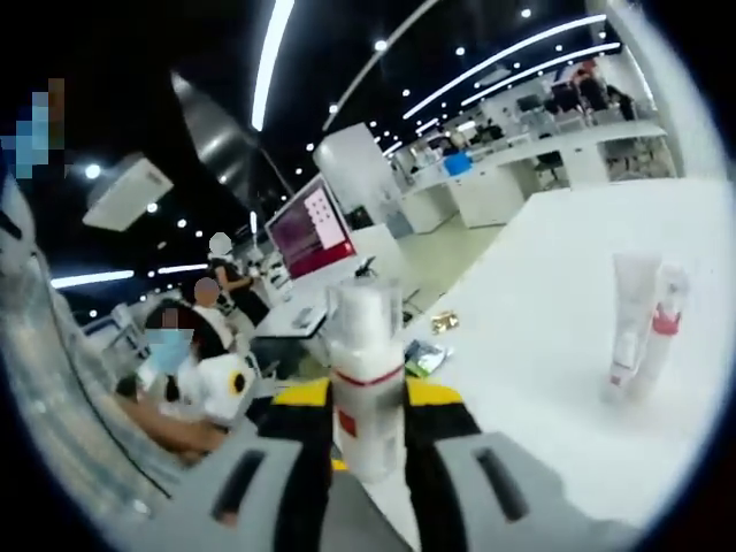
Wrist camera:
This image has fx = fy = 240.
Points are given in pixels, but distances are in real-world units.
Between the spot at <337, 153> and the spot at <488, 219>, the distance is 3.10 m.
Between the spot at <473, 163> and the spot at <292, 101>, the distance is 2.76 m.
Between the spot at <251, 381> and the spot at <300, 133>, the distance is 4.58 m.
